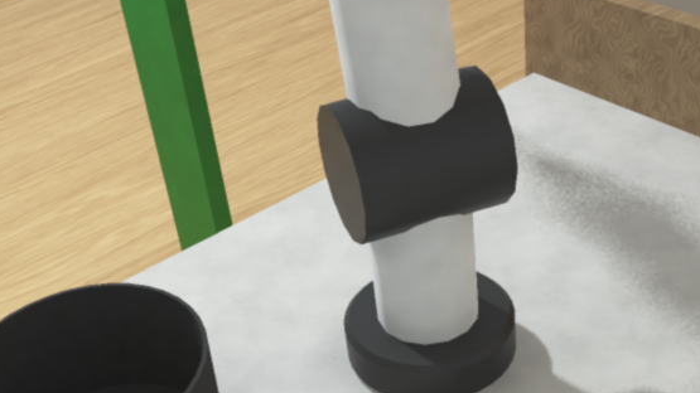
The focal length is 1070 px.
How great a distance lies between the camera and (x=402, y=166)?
65.3cm

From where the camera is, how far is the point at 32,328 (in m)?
0.739

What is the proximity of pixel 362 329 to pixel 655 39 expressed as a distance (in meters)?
0.419

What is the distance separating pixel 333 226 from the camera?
94.2cm

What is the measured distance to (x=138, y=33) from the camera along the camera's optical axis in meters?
1.935

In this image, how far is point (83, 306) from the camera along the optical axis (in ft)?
2.459

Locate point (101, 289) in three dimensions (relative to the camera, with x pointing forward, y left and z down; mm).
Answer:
(743, 175, 65)

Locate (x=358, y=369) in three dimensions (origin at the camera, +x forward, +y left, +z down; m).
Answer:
(0.764, -0.006, 0.124)

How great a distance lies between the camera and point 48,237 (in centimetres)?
243.8

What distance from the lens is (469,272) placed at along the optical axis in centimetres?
73.4

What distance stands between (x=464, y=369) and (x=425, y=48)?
0.224m

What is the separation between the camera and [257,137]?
271.7 centimetres

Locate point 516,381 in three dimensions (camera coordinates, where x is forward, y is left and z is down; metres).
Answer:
(0.756, -0.116, 0.129)

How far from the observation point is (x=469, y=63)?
292.4cm
